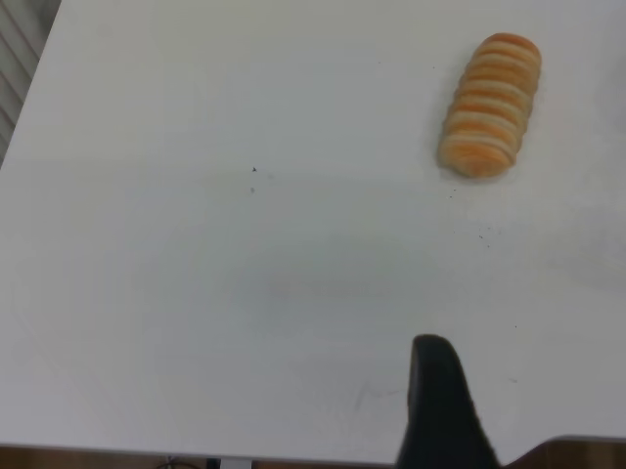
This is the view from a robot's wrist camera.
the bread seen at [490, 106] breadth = 6.5cm
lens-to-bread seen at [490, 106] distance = 49.6cm
